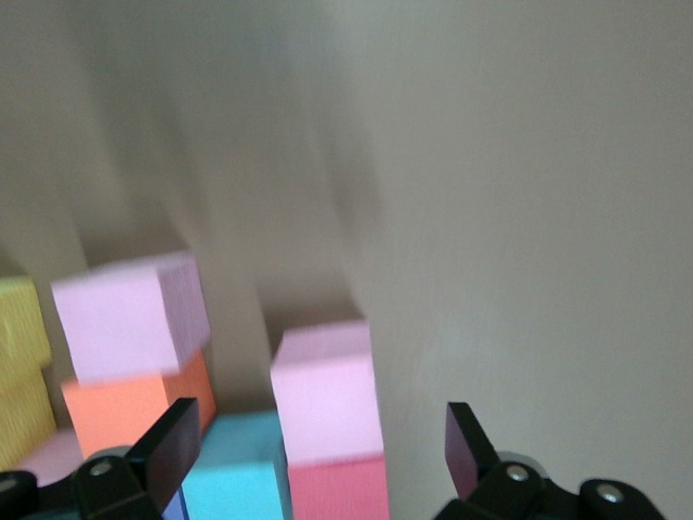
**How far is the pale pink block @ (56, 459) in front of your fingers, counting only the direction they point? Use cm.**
approx. 10.8 cm

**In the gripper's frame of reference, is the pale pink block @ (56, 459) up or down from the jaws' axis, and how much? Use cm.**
down 7.8 cm

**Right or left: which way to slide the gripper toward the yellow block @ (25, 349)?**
left

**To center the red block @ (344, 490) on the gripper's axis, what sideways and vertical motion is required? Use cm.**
right 0.7 cm and down 7.3 cm

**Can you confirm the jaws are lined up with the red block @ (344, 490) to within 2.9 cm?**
no

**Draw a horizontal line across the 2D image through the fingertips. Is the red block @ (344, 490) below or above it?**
below

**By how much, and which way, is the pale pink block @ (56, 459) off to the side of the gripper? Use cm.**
left 18.6 cm

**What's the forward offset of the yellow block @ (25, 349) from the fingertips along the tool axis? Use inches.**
approx. 4.6 in

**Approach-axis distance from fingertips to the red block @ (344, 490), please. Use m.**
approx. 0.068 m

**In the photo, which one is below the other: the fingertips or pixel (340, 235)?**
the fingertips

